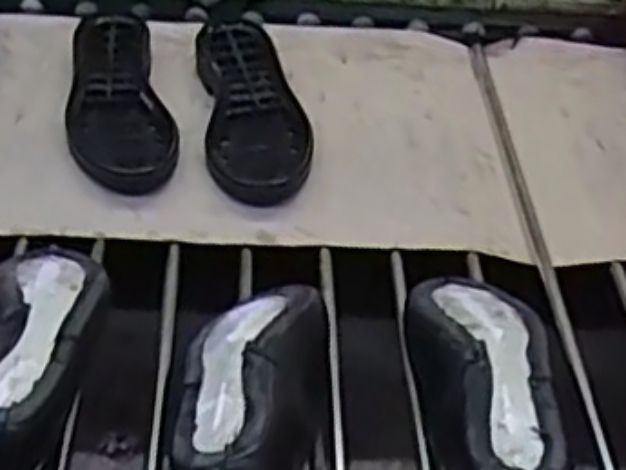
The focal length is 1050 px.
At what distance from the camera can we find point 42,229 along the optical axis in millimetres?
835

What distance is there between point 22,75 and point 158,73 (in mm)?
130

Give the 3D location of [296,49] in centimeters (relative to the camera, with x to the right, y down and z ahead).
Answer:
(-1.7, -18.7, 105.7)

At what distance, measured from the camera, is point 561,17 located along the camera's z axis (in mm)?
1140

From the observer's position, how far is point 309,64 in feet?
3.398

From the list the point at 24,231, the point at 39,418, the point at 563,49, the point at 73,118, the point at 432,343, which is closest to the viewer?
the point at 39,418

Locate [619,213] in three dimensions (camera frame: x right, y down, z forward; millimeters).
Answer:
(257, -18, 890)

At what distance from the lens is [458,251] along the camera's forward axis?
0.842 metres

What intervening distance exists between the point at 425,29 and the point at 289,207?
1.132ft

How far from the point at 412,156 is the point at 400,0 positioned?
27.0 cm

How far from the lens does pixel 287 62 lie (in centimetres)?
102.5

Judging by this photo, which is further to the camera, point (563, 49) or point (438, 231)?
point (563, 49)

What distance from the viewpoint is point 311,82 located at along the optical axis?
1004 mm

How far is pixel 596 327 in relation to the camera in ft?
2.576

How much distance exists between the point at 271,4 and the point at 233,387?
23.64 inches

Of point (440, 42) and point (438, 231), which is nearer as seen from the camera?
point (438, 231)

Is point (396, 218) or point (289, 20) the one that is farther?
point (289, 20)

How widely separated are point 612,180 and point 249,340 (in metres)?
0.422

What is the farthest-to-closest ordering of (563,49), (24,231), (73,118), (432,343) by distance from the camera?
(563,49), (73,118), (24,231), (432,343)

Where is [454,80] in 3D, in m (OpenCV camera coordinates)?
(0.141, -0.154, 1.052)

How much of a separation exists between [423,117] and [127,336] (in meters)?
0.347

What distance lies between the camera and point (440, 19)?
1116mm

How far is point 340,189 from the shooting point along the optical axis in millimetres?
881
